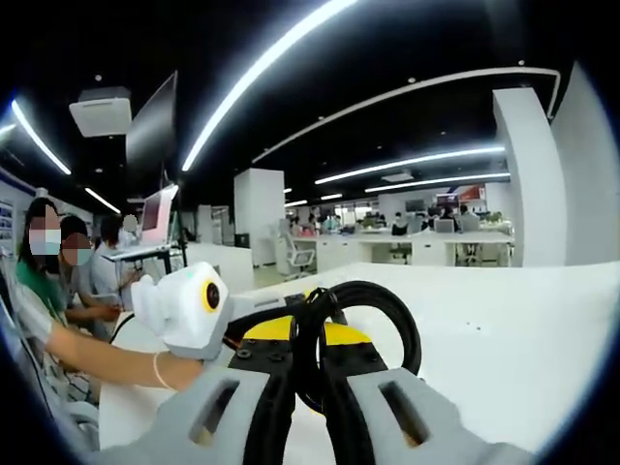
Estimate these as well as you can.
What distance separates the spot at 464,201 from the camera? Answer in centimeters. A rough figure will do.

About 396 centimeters.

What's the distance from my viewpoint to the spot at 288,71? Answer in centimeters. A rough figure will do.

About 192 centimeters from the camera.

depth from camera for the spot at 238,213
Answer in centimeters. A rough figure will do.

Looks like 489 centimeters.

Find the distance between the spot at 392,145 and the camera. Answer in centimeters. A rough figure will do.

Depth: 389 centimeters.

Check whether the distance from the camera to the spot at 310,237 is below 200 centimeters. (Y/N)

N

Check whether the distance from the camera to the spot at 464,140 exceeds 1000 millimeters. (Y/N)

Y

